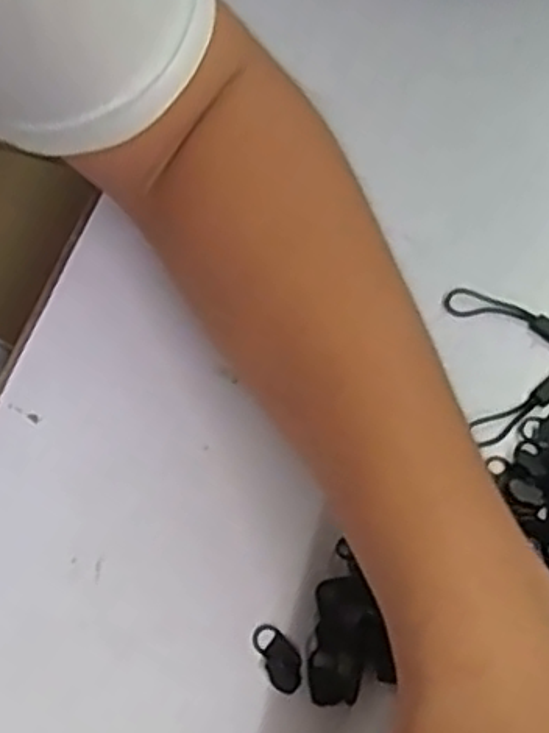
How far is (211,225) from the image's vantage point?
0.986 feet

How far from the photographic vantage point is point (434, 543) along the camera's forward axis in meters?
0.240

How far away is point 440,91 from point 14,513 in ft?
0.925

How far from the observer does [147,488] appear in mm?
333

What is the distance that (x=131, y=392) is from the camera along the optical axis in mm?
347

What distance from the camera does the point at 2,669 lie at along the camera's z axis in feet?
0.983

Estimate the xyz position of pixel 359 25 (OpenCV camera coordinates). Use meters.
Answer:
(0.041, -0.164, 0.449)

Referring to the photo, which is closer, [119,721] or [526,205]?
[119,721]

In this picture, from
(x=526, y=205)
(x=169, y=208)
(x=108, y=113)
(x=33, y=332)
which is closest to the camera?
(x=108, y=113)

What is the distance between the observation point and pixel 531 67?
17.25 inches

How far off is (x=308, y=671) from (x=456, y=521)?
9.6 centimetres

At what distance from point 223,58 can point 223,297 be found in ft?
0.268

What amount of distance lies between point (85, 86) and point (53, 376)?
11.9cm

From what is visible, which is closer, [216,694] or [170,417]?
[216,694]

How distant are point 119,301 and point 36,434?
0.063 metres

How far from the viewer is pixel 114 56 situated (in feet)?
0.878

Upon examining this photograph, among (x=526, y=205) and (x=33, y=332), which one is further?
(x=526, y=205)

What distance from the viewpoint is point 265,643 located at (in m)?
0.310

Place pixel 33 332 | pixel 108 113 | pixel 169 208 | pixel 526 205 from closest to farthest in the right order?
1. pixel 108 113
2. pixel 169 208
3. pixel 33 332
4. pixel 526 205

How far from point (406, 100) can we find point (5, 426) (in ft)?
0.816

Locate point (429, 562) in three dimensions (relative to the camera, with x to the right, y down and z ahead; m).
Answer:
(0.043, 0.054, 0.237)

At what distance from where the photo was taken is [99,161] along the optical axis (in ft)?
1.077

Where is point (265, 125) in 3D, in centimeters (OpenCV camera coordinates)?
(-0.3, -8.0, 30.5)
